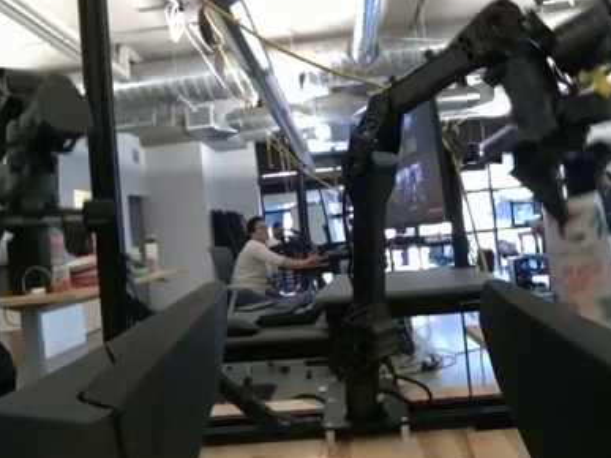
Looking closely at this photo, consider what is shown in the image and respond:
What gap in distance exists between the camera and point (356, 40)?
410.1 centimetres

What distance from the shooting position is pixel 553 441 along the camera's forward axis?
3.23 inches

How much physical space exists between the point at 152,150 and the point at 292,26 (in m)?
2.344

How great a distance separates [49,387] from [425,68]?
2.205 ft

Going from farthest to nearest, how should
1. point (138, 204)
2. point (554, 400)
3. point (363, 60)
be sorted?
point (138, 204) > point (363, 60) > point (554, 400)

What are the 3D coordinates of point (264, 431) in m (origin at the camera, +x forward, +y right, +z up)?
(0.762, -0.060, -0.297)

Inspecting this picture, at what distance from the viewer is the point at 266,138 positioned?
5.654 meters

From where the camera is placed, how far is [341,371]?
761 millimetres

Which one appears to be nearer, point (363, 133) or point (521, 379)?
point (521, 379)

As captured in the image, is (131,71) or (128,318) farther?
(131,71)

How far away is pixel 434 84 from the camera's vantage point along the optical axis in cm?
66.2

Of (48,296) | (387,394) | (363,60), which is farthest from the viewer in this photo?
(363,60)

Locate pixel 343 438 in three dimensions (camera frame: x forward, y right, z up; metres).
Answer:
(0.729, 0.054, -0.293)

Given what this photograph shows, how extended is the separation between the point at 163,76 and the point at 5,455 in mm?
5089

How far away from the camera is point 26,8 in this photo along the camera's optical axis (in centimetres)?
355.7

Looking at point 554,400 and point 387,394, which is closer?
point 554,400

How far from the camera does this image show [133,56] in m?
4.700

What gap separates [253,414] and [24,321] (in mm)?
2272

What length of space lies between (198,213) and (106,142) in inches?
198.43

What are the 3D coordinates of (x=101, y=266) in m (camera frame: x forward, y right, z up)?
(0.713, -0.281, -0.051)

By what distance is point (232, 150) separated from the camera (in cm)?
572.2

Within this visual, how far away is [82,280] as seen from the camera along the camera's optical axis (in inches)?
109.78

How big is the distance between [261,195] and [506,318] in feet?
18.320
